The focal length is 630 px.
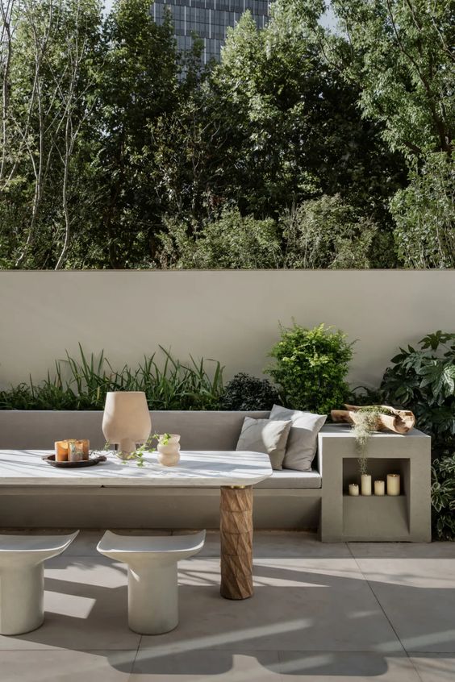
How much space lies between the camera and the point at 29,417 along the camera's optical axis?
467cm

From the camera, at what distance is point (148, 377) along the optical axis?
5355 millimetres

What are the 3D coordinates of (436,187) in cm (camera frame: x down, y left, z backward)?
(-169, -231, -695)

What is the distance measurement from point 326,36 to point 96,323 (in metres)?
5.91

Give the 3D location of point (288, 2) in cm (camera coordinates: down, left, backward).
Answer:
(-479, -86, -892)

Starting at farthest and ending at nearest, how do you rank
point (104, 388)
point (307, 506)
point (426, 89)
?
point (426, 89)
point (104, 388)
point (307, 506)

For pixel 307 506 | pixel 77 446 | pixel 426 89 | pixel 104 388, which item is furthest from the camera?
pixel 426 89

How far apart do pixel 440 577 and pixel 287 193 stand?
6002 mm

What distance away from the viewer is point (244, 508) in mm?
3084

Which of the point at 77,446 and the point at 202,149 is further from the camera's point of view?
the point at 202,149

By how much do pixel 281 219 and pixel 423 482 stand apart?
15.6 ft

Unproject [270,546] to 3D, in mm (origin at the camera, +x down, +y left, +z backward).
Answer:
(1305, -273, -3992)

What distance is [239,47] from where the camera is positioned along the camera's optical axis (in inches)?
356

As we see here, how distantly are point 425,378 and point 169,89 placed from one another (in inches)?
236

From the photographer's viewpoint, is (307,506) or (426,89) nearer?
(307,506)

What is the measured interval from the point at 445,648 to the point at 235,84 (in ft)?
26.3

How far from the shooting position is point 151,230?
8203 mm

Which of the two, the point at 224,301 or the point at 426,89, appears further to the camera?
the point at 426,89

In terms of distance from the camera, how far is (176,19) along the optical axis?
29.4 feet

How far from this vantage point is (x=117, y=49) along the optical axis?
8758 millimetres

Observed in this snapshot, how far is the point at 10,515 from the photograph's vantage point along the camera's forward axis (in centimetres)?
431

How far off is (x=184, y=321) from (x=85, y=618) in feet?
10.4

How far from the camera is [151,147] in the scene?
8508 mm
